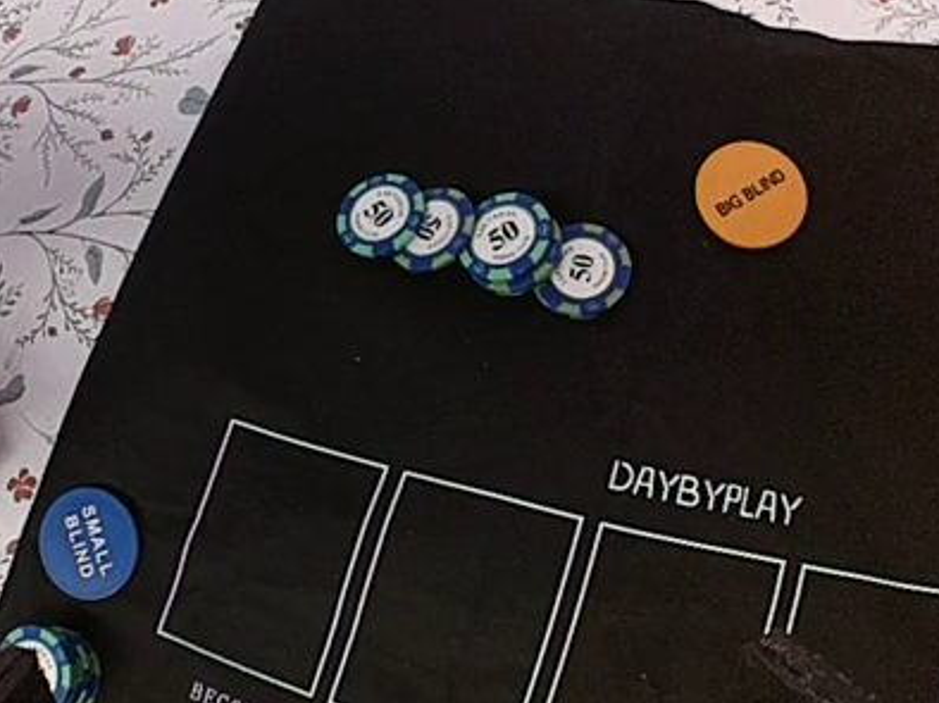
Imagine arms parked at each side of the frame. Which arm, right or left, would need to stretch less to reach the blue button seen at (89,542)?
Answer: left
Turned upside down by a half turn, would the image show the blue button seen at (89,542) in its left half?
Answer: no
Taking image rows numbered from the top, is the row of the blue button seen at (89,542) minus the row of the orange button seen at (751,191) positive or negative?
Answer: positive
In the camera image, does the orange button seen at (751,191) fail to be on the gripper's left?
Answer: yes
